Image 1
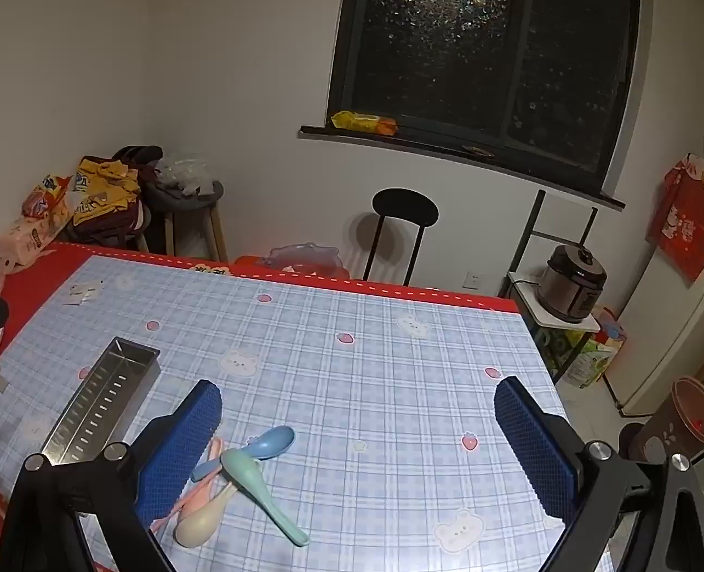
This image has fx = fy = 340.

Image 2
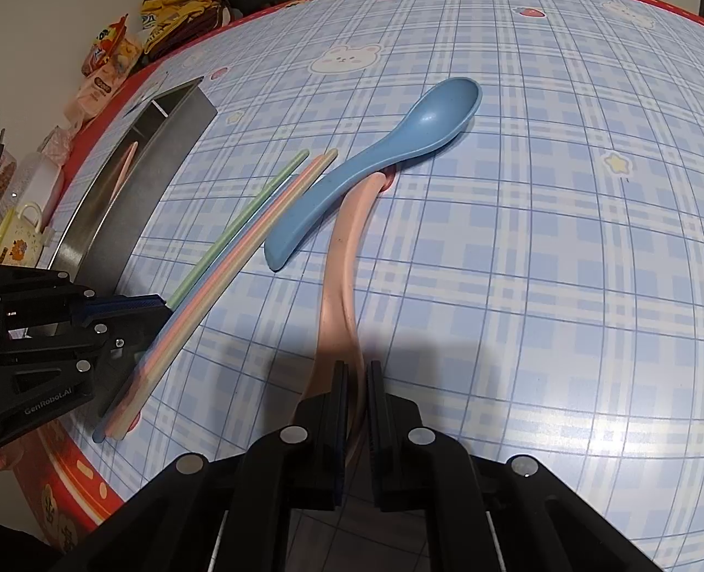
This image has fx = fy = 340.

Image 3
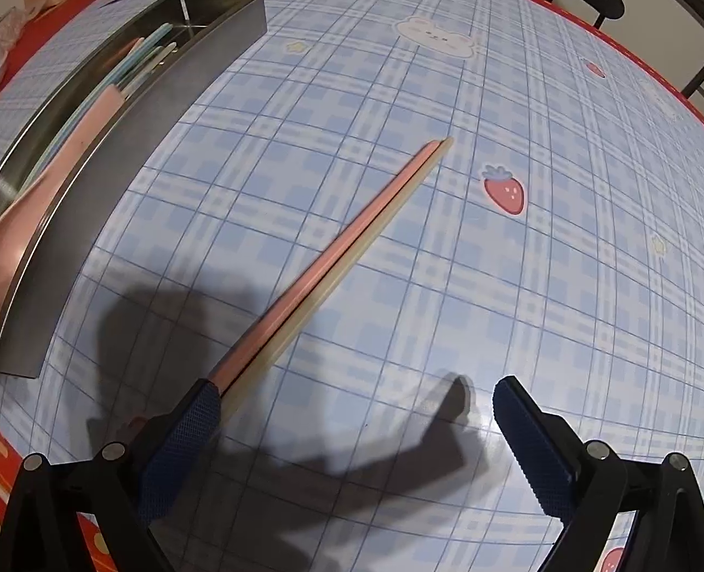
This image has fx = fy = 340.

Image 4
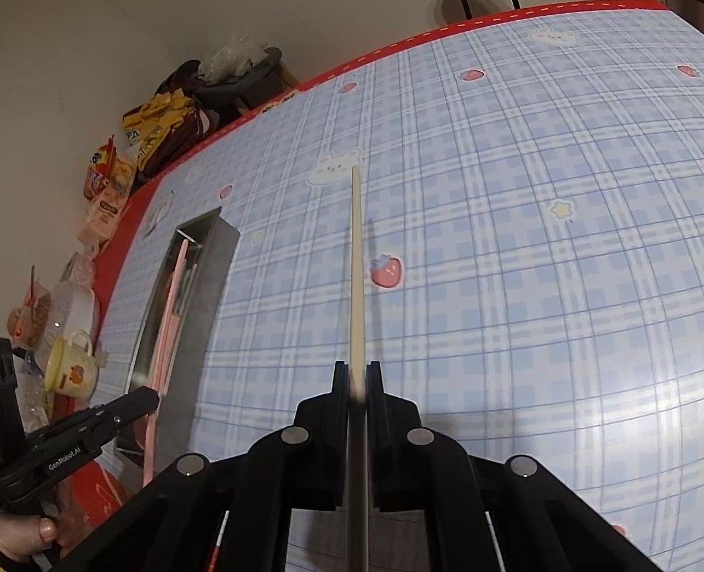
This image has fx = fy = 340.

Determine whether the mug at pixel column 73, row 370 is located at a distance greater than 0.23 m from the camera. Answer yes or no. Yes
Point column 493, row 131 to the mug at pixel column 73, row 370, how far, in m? 0.641 m
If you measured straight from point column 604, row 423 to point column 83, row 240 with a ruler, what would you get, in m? 1.079 m
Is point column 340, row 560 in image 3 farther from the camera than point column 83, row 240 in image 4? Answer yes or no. No
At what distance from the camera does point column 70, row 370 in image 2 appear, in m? 0.104 m
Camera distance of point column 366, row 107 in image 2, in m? 0.201 m
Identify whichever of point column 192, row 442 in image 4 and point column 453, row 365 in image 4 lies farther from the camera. Point column 192, row 442 in image 4
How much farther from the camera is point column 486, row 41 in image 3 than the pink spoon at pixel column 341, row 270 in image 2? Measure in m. 0.061 m
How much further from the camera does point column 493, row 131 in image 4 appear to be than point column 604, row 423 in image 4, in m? 0.122 m
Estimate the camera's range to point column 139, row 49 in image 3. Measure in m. 0.149 m
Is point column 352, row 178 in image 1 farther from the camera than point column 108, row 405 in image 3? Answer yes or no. Yes
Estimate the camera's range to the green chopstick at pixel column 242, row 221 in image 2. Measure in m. 0.193 m
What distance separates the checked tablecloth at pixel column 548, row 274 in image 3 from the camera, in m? 0.146 m
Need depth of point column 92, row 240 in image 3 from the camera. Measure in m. 0.134 m
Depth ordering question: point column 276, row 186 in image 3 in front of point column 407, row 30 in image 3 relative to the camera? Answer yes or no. Yes
